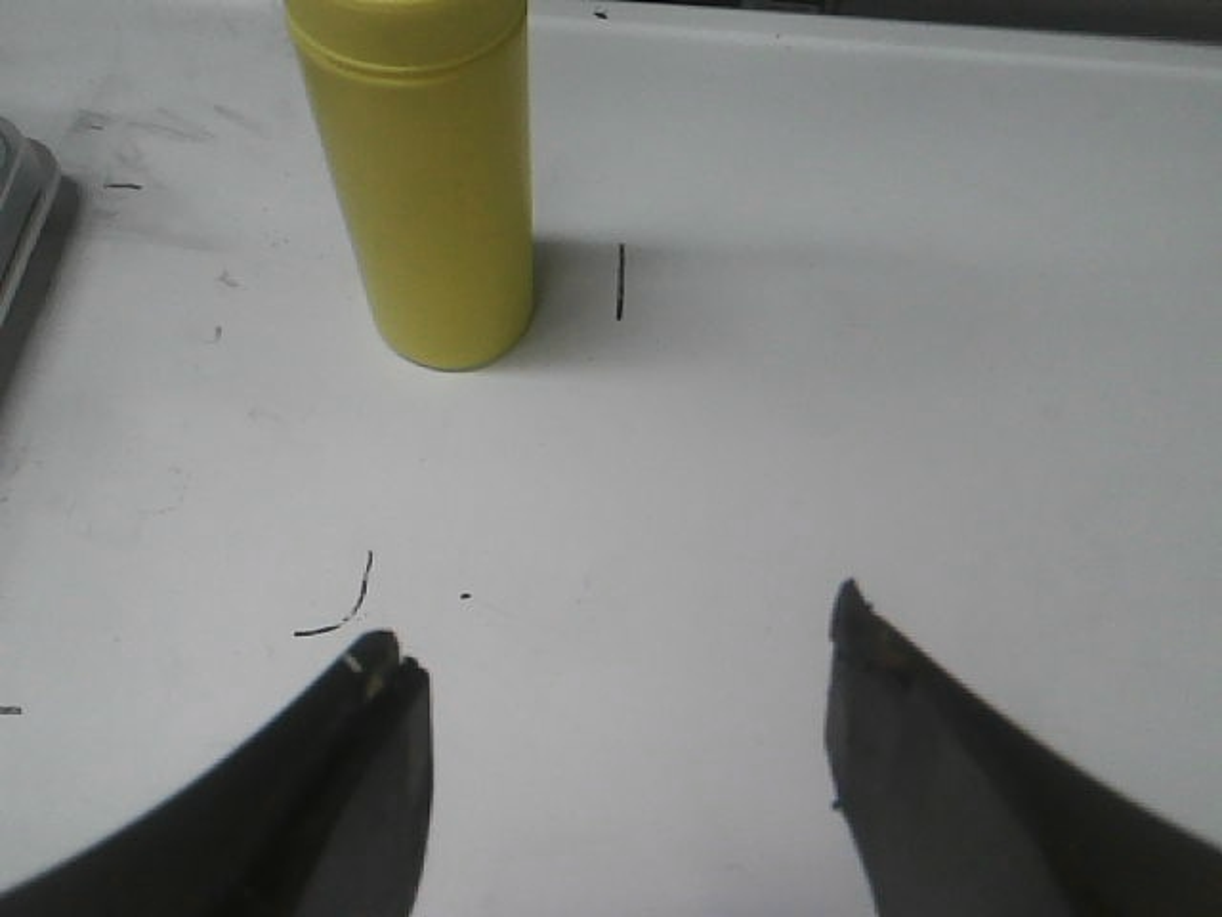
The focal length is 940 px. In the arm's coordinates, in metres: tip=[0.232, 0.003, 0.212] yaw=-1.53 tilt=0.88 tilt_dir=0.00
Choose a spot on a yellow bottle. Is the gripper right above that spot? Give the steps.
Yellow bottle: pixel (413, 81)
Going straight down, the gripper lands at: (607, 862)
Error right in the image ≈ -0.047 m
Error up in the image ≈ 0.163 m
Image right, in the arm's axes = (cos(yaw), sin(yaw)) = (cos(-1.53), sin(-1.53)) = (0.041, -0.999)
Image up, in the arm's axes = (-sin(yaw), cos(yaw)) = (0.999, 0.041)
Move = error right · image right + error up · image up = -0.047 · (0.041, -0.999) + 0.163 · (0.999, 0.041) = (0.161, 0.054) m
Goal = tip + move = (0.232, 0.003) + (0.161, 0.054) = (0.393, 0.057) m
Length of the move = √(0.161² + 0.054²) = 0.170 m
Lined up (within 0.02 m)? 0.170 ≥ 0.02, so no
